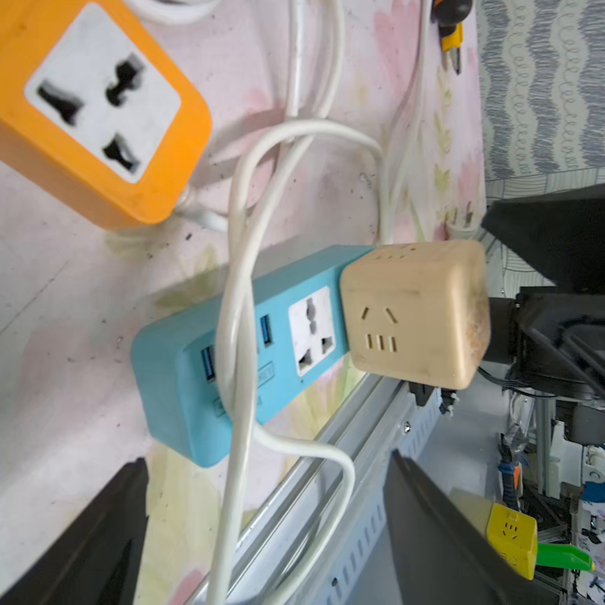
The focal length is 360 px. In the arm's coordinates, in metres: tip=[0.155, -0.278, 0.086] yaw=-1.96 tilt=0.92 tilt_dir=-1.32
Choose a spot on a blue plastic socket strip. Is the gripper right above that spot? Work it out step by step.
Blue plastic socket strip: at (175, 378)
Going straight down, the gripper lands at: (171, 431)
Error right in the picture ≈ -0.003 m
Error up in the picture ≈ 0.019 m
Picture right, in the arm's axes = (cos(yaw), sin(yaw)) = (cos(-1.96), sin(-1.96)) = (-0.379, -0.925)
Picture up, in the arm's axes = (-sin(yaw), cos(yaw)) = (0.925, -0.379)
Move = error right × picture right + error up × picture up = -0.003 × (-0.379, -0.925) + 0.019 × (0.925, -0.379) = (0.019, -0.004) m
New position = tip + move = (0.155, -0.278) + (0.019, -0.004) = (0.174, -0.282) m
Length of the move = √(0.019² + (-0.004)²) = 0.019 m
Lined up (within 0.02 m)? 0.019 < 0.02, so yes
